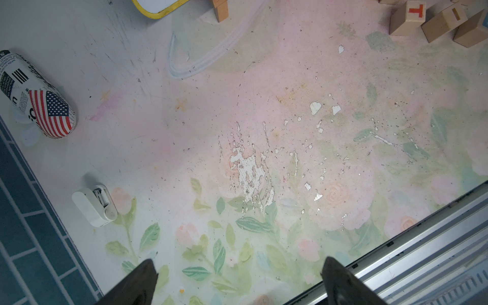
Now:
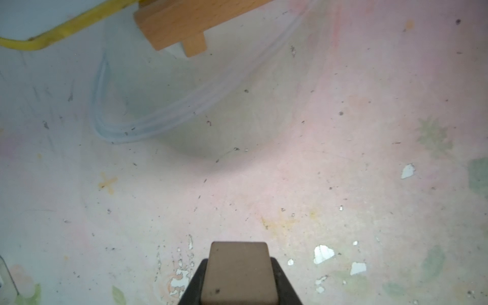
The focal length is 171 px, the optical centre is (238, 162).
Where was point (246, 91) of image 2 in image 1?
[252, 31]
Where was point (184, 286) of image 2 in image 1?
[239, 159]
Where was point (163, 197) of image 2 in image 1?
[217, 102]
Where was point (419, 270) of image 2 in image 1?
[366, 99]
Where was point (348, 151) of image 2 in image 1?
[310, 47]
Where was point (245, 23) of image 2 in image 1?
[245, 1]
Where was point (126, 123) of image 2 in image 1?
[189, 65]
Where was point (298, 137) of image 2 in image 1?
[283, 47]
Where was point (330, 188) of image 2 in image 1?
[307, 69]
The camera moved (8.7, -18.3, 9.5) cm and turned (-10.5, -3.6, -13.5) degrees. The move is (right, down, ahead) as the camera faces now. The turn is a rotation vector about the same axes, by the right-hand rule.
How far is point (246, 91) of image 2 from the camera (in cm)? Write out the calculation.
Match in image 1: (252, 31)
Lens distortion: small, but non-square pixels can throw off triangulation
Depth ≈ 14.6 cm
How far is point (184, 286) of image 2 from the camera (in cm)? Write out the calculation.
Match in image 1: (239, 159)
Lens distortion: small, but non-square pixels can throw off triangulation
Depth ≈ 19.0 cm
